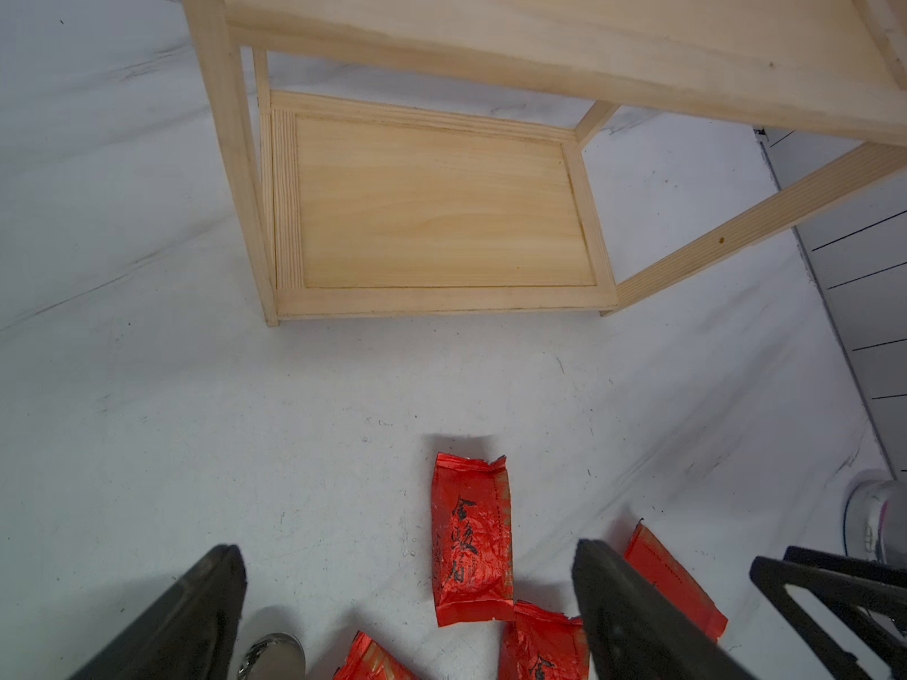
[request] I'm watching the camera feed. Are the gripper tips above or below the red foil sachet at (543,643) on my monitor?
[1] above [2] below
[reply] 1
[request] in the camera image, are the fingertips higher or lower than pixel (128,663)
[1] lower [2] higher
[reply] 2
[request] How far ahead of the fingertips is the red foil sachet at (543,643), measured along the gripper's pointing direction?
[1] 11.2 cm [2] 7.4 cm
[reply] 2
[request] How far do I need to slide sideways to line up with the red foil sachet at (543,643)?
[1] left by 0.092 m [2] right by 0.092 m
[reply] 2
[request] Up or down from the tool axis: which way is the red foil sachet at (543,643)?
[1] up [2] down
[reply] 2
